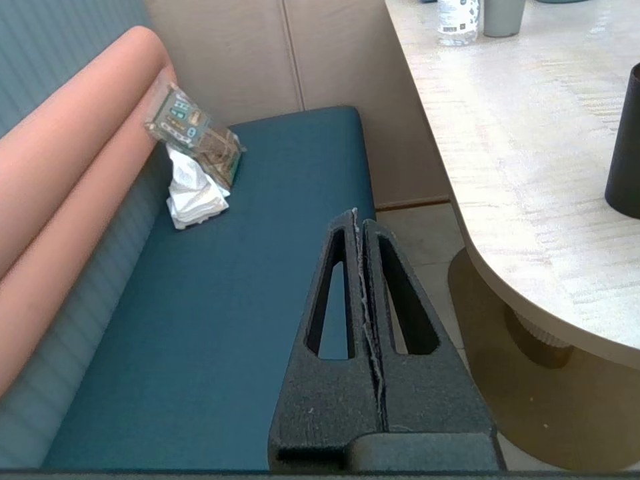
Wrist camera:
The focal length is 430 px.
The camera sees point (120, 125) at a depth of 0.92 metres.
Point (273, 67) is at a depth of 1.41 metres.
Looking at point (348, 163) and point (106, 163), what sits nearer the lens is point (106, 163).
